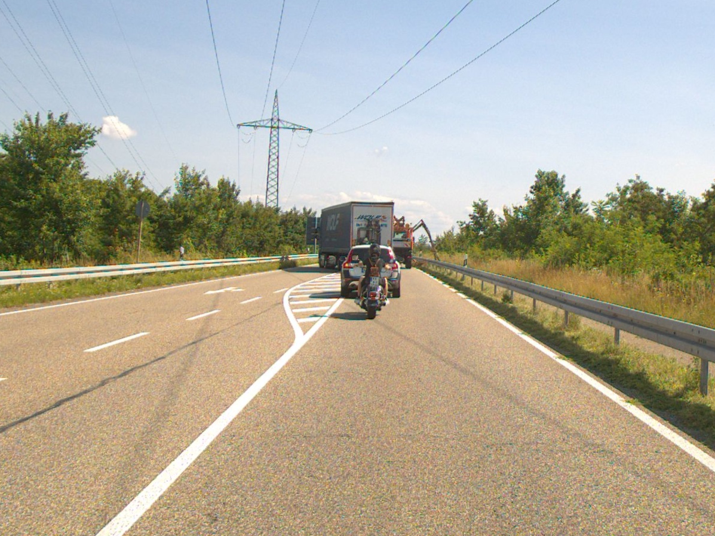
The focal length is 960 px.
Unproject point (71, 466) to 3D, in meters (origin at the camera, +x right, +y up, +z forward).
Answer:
(-1.93, -1.29, 6.78)

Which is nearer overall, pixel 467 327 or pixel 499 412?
pixel 499 412

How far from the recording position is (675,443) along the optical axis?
296 inches

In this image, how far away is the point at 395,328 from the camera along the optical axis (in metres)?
18.2

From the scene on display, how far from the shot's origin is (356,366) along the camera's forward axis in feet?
40.7

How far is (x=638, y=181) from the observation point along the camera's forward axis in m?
58.0

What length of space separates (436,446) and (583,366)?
5439mm

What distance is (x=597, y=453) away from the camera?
7.16 m

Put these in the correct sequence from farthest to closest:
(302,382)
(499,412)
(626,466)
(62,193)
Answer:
(62,193) → (302,382) → (499,412) → (626,466)

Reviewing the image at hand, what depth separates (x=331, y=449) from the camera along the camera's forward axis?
7.21 meters

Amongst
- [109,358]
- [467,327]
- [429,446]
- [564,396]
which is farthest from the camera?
[467,327]

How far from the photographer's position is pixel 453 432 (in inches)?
312

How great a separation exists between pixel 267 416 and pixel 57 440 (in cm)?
187

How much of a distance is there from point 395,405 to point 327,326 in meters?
9.37

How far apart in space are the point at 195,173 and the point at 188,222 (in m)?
3.03

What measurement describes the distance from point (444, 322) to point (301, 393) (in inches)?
392

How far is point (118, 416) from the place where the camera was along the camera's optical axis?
8780 millimetres

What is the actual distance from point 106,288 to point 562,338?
1702cm

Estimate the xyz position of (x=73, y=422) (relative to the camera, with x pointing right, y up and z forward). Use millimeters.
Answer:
(-2425, -1257, 8538)

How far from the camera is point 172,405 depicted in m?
9.27

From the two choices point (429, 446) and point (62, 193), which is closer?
point (429, 446)

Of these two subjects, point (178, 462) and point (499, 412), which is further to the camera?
point (499, 412)

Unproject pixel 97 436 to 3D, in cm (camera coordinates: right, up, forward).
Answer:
(-205, -127, 788)
